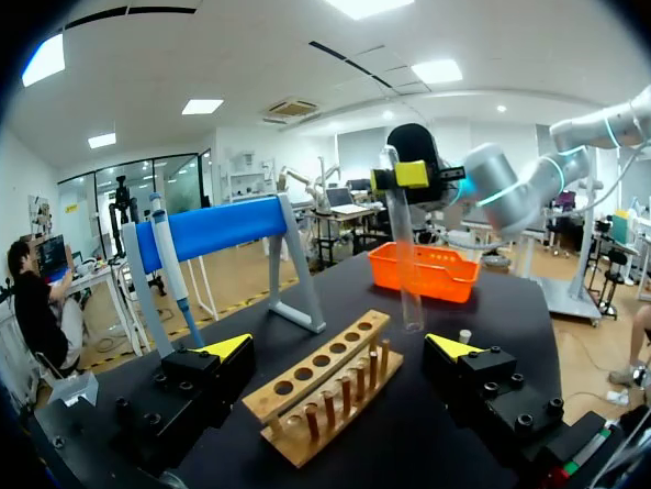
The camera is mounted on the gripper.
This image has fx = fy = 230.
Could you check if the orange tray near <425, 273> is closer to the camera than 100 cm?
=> Yes
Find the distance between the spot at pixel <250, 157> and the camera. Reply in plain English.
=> Estimated at 451 cm.
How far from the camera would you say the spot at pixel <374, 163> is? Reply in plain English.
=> 557 cm, roughly.
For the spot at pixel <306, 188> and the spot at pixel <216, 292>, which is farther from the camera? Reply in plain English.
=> The spot at pixel <306, 188> lies farther out.
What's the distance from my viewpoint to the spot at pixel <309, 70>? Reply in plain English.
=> I'd say 242 cm.
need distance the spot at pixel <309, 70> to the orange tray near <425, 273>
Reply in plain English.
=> It comes to 305 cm.
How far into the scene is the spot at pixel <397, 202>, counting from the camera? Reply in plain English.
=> About 22 cm.
